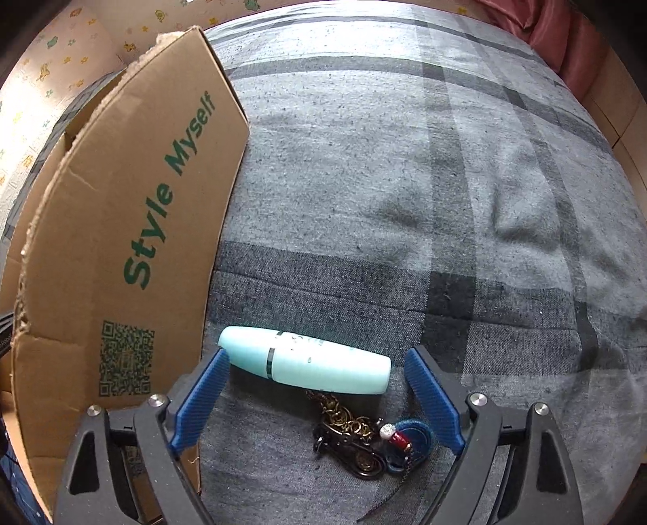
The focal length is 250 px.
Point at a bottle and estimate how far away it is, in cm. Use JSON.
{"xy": [307, 364], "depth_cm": 10.8}
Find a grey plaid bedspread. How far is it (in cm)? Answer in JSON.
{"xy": [404, 181], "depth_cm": 15.0}
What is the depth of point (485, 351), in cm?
10.9
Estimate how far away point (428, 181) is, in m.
0.15
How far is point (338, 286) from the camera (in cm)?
13.6
